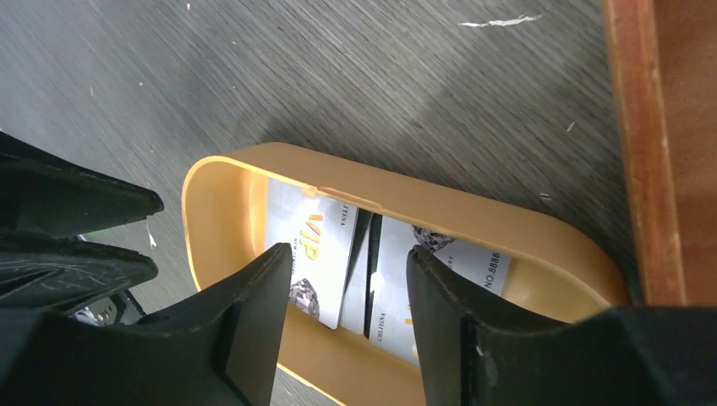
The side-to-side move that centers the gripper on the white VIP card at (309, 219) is 1.8 cm to the left.
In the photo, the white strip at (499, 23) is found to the right of the gripper.
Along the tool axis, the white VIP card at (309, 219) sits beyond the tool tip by 2.7 cm.
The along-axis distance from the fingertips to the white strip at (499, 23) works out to 4.1 cm.
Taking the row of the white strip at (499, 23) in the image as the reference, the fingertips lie below it.
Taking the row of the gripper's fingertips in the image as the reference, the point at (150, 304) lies below it.
